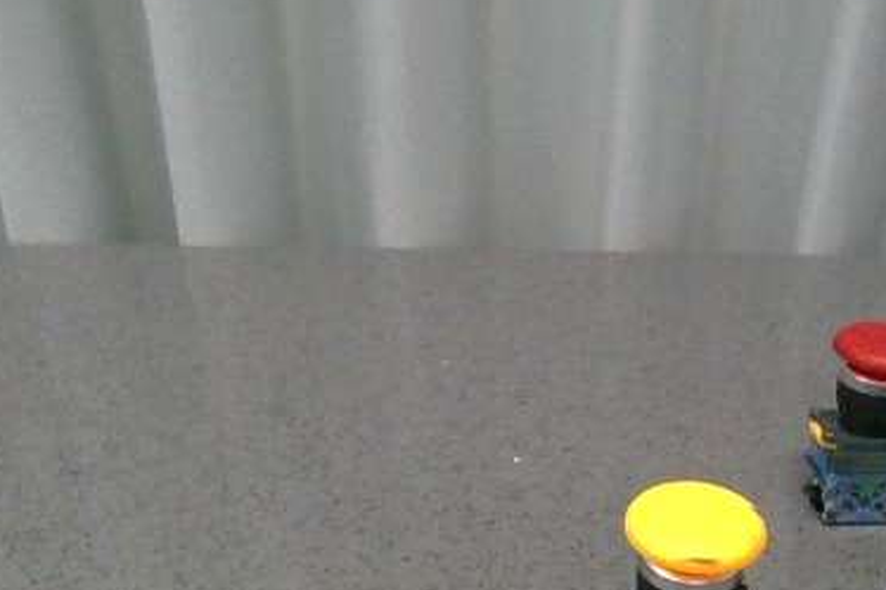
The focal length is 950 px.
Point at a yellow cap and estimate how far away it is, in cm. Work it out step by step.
Pixel: (695, 529)
Endpoints: (626, 530), (766, 530)
Apparent span = 766 - 626 = 140 px
Actual span: about 3.7 cm
Depth = focal length * actual span / apparent span = 950 * 3.7 / 140 = 25.1 cm
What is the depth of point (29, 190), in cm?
66.1
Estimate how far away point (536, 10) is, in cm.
61.9
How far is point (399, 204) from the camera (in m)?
0.667
